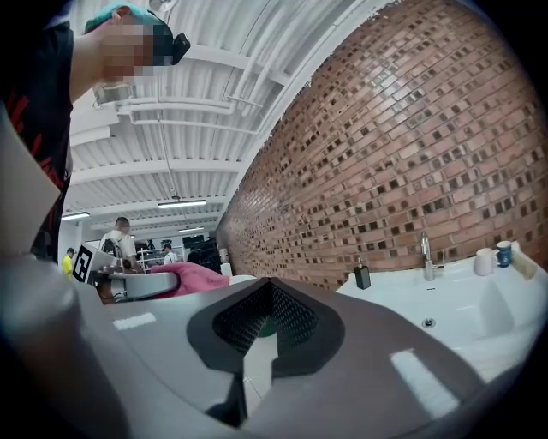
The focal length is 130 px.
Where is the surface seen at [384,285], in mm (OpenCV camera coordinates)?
(600, 380, 517)

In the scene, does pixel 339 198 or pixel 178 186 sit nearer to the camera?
pixel 339 198

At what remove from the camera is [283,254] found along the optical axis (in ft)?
4.873

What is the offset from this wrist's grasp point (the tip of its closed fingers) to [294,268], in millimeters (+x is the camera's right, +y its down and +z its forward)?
(246, 536, 1225)

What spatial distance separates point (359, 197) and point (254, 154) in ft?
5.267

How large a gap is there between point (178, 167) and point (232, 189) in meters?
1.300

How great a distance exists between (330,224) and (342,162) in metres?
0.450

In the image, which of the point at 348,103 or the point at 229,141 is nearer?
the point at 348,103

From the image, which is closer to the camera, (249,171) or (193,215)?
(249,171)

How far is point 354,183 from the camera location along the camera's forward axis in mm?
738

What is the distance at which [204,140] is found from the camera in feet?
5.716

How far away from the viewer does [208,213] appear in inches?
175.55

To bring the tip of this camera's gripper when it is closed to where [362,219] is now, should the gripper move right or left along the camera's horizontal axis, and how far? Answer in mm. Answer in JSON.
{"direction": "right", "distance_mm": 569}

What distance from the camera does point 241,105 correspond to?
1.209 metres

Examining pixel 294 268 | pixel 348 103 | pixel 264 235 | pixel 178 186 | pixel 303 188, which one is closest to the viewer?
pixel 348 103

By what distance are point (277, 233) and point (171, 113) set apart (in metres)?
2.022

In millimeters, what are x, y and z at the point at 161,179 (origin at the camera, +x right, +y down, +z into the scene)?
(-2343, -725, 2201)

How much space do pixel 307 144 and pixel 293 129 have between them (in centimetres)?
27.8

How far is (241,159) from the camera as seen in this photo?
2.503 m

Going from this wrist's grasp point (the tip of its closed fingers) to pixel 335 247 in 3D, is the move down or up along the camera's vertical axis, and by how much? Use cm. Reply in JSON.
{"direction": "down", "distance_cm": 19.7}

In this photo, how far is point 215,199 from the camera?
148.56 inches

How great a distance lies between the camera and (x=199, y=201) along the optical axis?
116.25 inches

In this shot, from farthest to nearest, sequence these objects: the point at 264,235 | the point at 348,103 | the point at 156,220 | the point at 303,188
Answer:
the point at 156,220 → the point at 264,235 → the point at 303,188 → the point at 348,103

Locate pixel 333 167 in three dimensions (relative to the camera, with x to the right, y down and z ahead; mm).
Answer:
(434, -332, 853)

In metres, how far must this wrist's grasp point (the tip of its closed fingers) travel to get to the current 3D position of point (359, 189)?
0.846

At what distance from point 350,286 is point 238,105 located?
1.954 m

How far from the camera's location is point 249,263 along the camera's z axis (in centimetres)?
252.8
